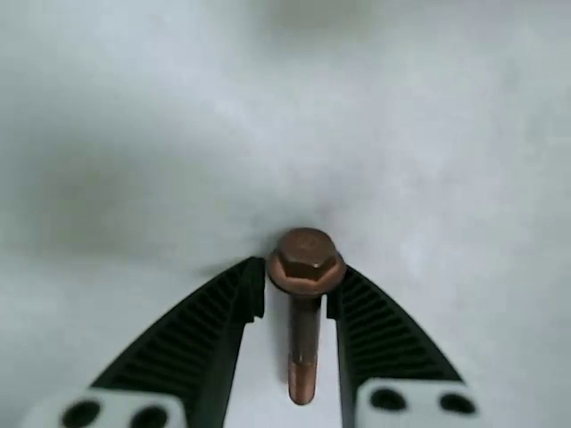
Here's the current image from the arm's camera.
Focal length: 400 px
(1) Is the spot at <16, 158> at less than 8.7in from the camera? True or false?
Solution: true
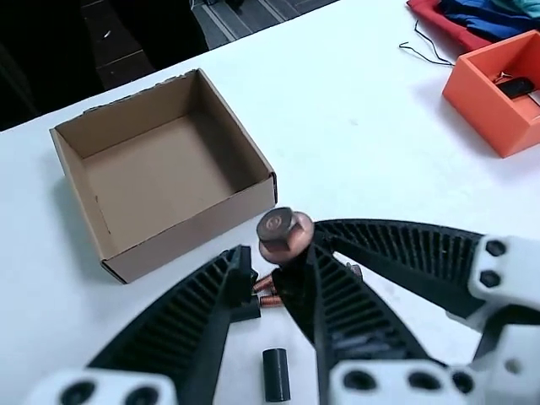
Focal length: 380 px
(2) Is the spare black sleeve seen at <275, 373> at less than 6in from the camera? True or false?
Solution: false
